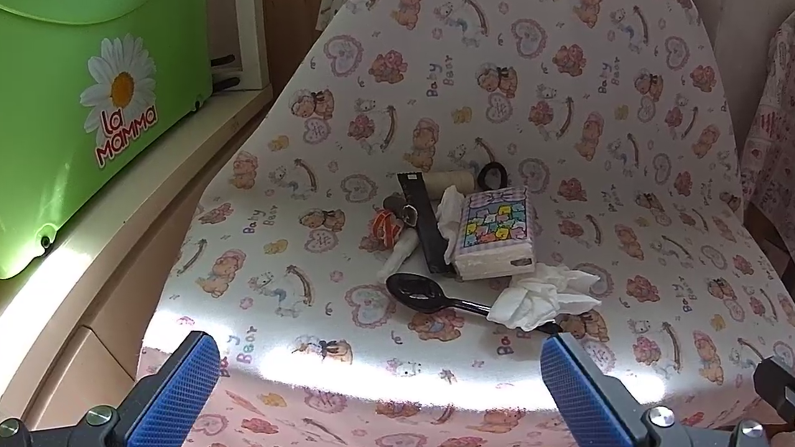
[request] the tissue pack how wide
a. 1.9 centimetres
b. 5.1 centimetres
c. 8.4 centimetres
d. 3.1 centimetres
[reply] b
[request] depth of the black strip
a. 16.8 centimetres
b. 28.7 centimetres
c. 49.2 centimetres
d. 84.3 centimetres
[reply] b
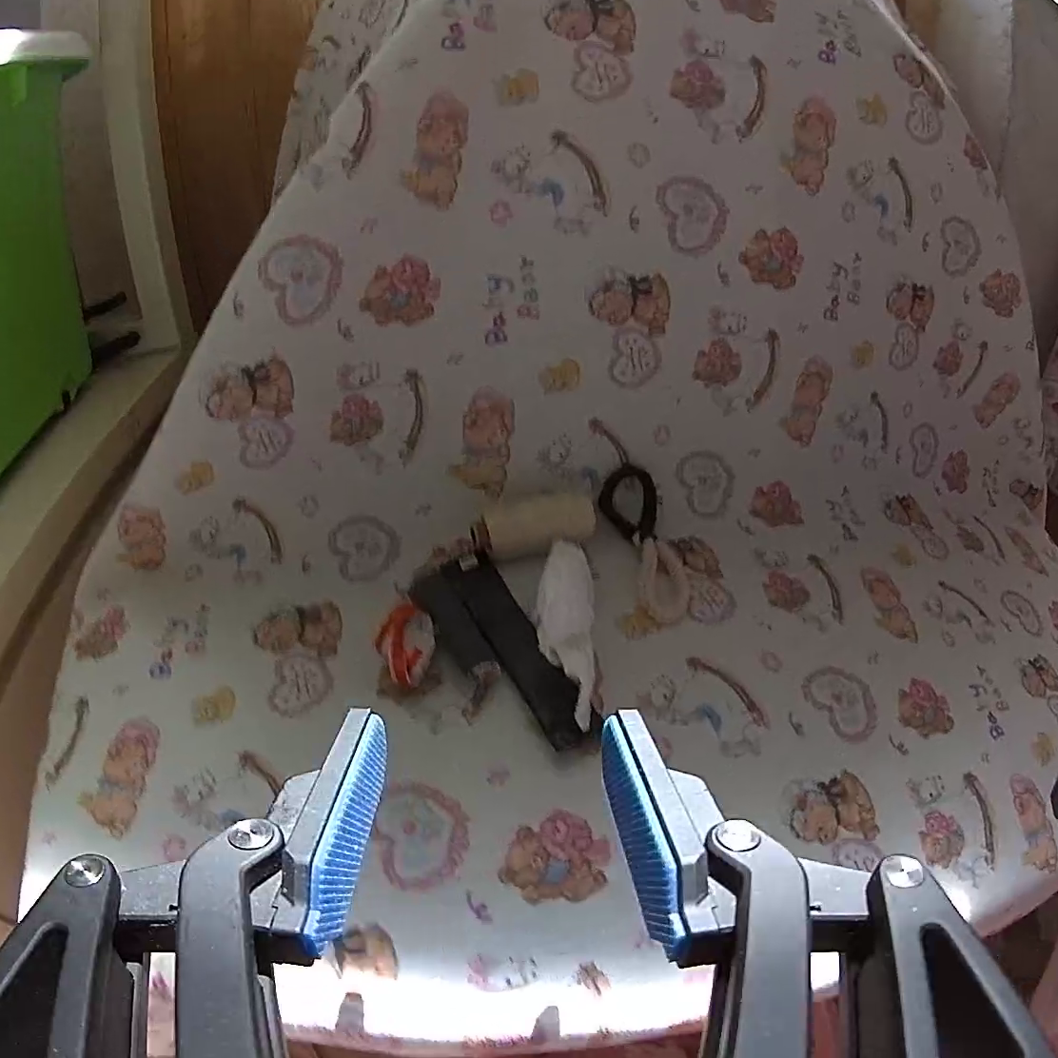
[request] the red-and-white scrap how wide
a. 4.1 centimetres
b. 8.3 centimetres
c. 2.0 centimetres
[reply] c
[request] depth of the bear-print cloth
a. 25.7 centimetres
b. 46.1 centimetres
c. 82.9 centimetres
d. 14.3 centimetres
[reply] a
